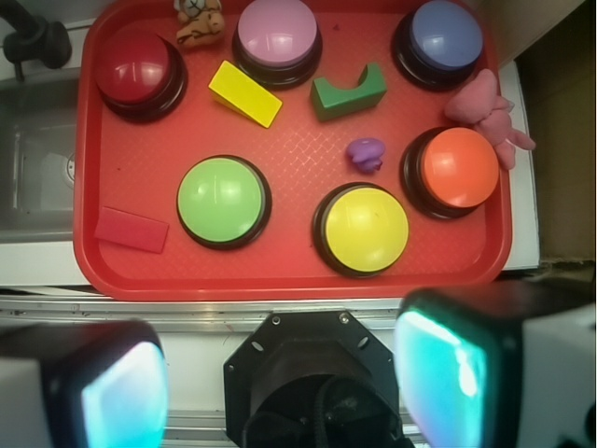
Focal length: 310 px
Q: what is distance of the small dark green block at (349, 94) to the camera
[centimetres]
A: approximately 26.4 centimetres
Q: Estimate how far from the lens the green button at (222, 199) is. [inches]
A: approximately 10.1 inches
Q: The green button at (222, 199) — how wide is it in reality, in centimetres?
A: approximately 7.9 centimetres
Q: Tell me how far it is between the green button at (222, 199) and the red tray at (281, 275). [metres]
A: approximately 0.090 metres
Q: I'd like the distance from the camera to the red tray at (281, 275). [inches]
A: approximately 11.3 inches
